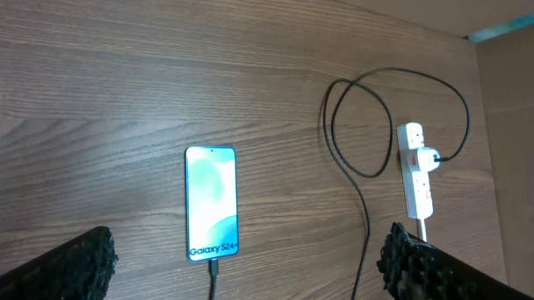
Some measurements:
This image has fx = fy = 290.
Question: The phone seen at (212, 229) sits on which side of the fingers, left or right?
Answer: left

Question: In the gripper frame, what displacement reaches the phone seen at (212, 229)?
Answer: 5.8cm to the left, then 21.6cm down, then 23.8cm forward

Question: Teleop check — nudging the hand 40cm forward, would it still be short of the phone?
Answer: no

